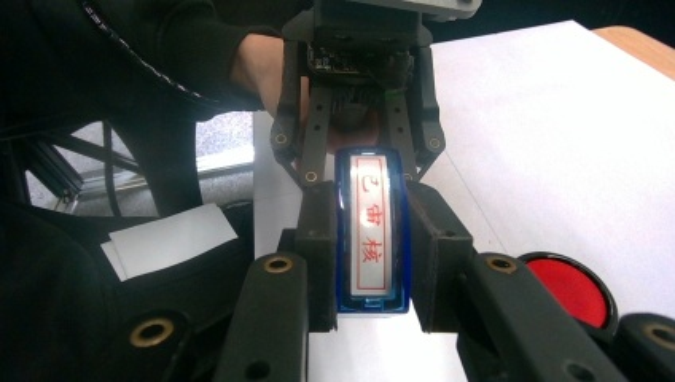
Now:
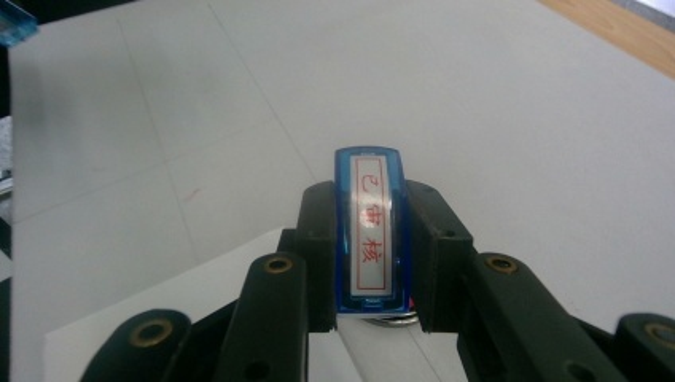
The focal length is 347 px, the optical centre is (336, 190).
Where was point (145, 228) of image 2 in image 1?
hidden
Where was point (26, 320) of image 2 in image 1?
hidden
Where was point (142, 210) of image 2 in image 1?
hidden
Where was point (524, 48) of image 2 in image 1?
out of view
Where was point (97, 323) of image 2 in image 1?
hidden
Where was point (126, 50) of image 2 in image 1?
hidden
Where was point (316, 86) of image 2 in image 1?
[486, 145]
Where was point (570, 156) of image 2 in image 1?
out of view
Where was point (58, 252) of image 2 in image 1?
hidden
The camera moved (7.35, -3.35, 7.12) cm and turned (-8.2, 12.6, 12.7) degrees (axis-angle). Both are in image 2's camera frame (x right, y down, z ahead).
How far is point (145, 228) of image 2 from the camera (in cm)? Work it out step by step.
Same point in image 1: hidden, so can't triangulate
Depth ≈ 23.1 cm
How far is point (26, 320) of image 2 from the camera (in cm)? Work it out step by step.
Same point in image 1: hidden, so can't triangulate
Depth ≈ 20.1 cm
